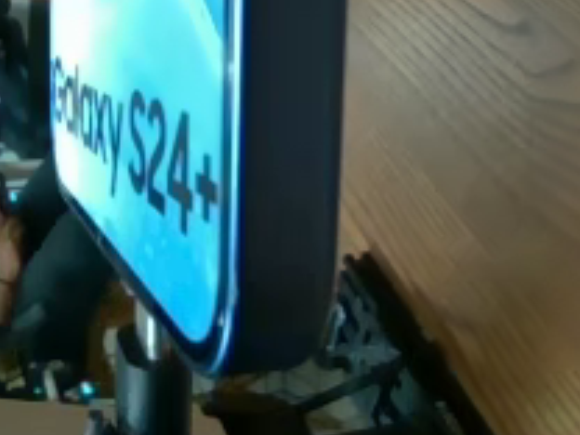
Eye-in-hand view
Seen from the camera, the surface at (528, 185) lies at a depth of 47.2 centimetres.
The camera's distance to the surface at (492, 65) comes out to 48.8 centimetres.
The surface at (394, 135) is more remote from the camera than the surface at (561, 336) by 11.9 centimetres.
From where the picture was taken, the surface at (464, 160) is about 51.8 centimetres away.
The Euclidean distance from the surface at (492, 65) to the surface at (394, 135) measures 10.6 centimetres.
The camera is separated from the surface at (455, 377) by 54.3 centimetres.
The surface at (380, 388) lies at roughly 57.6 centimetres from the camera.
